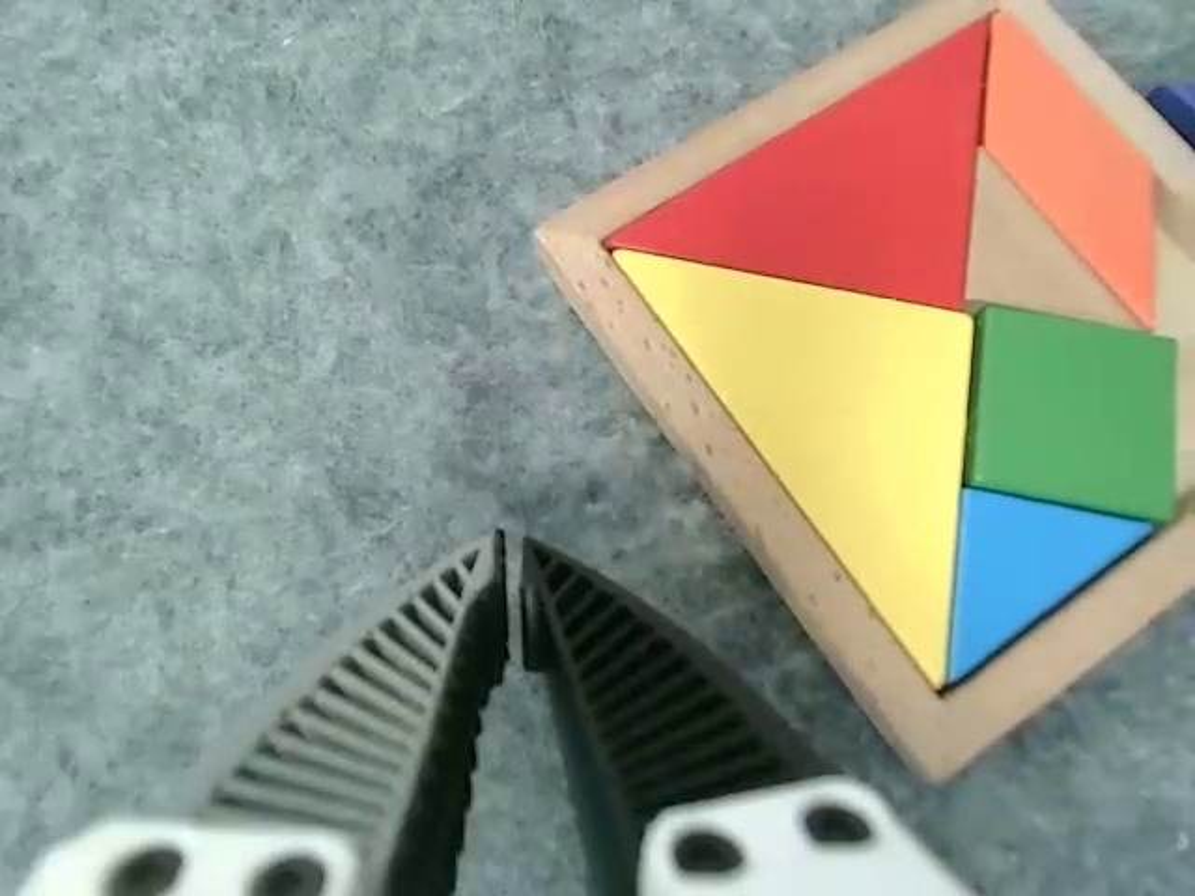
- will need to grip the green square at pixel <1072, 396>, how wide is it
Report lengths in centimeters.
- 3.6 cm
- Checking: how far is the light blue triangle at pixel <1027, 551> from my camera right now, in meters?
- 0.146 m
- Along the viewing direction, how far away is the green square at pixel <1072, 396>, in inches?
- 6.0 in
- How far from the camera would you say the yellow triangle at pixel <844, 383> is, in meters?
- 0.155 m
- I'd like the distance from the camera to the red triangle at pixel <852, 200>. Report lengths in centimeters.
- 16.5 cm
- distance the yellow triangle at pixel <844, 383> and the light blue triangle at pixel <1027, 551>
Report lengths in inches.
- 1.7 in
